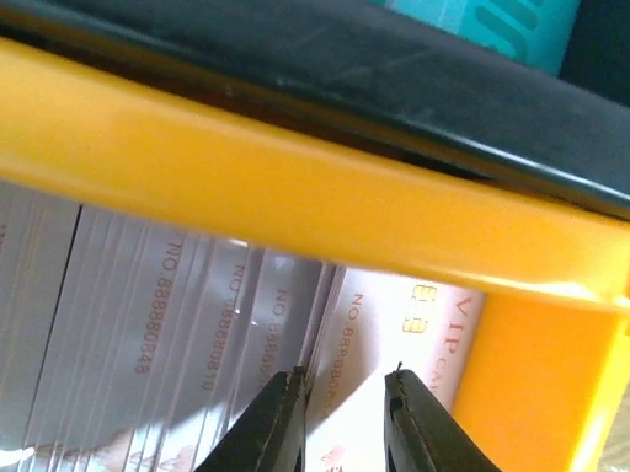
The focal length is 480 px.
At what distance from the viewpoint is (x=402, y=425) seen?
7.1cm

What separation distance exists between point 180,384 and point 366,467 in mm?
49

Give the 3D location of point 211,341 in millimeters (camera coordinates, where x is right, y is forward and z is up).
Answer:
(-21, 99, -21)

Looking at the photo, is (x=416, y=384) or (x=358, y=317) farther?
(x=358, y=317)

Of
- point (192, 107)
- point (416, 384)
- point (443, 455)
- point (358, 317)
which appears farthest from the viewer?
point (358, 317)

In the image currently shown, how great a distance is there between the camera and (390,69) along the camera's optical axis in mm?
36

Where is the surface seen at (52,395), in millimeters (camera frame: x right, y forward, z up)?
(-49, 93, -30)

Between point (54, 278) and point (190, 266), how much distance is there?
0.02 m

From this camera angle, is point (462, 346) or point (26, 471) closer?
point (26, 471)

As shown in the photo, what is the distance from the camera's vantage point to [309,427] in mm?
106

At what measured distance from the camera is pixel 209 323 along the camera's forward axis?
9.8 centimetres

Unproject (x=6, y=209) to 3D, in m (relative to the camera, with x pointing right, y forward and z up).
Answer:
(-0.054, 0.087, 0.005)

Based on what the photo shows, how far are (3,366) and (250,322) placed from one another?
4.5 centimetres

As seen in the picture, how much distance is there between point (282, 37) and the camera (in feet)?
0.11

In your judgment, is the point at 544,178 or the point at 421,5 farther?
the point at 421,5

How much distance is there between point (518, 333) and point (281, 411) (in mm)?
61

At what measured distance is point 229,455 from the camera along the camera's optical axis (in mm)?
63

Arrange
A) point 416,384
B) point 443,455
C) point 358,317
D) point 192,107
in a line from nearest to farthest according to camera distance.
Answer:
point 192,107 → point 443,455 → point 416,384 → point 358,317

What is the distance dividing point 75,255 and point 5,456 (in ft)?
0.13

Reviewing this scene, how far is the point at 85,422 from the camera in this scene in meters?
0.10

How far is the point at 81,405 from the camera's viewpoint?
94 mm

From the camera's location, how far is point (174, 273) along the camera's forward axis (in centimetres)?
9.4

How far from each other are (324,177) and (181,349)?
0.07 meters
